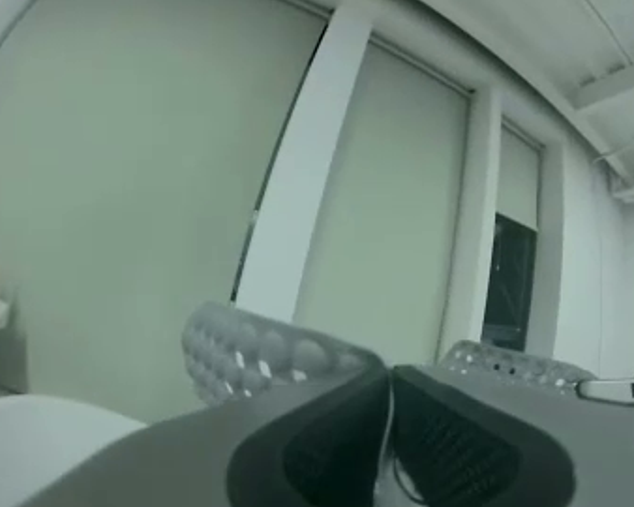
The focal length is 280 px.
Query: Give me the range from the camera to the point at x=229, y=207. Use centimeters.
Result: 112.3 cm
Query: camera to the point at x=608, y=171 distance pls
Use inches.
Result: 69.0 in
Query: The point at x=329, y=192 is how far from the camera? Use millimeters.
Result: 1230 mm
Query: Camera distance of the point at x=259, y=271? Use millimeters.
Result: 1010 mm
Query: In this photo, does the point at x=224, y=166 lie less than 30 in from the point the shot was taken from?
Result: no
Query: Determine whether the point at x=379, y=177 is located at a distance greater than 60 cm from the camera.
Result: yes
